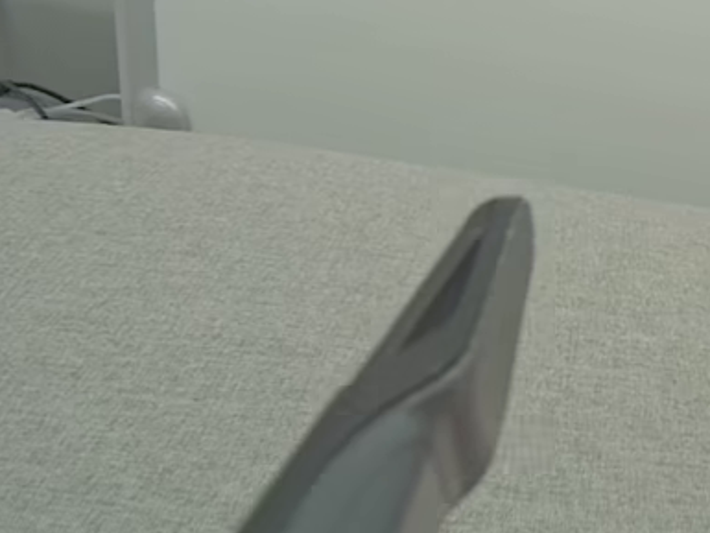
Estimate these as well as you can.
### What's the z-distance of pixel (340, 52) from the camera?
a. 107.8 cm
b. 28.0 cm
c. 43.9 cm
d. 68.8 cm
d

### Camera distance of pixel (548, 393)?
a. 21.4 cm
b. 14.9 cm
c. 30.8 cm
c

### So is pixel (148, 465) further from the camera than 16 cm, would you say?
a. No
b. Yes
b

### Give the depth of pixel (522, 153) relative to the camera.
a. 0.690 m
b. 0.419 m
a

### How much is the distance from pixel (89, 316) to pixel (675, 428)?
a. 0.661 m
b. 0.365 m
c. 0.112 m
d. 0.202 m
d

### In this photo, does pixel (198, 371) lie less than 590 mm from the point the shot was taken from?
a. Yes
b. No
a

